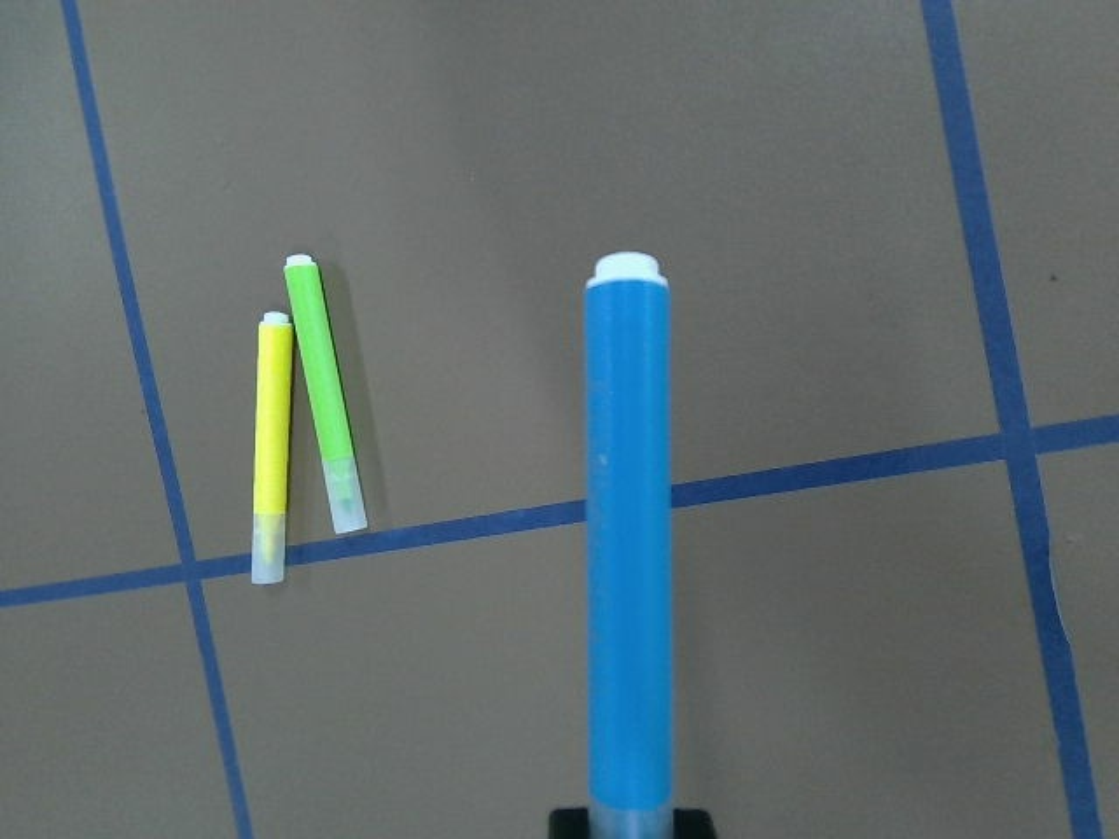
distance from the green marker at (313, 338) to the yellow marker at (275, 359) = 0.9 in
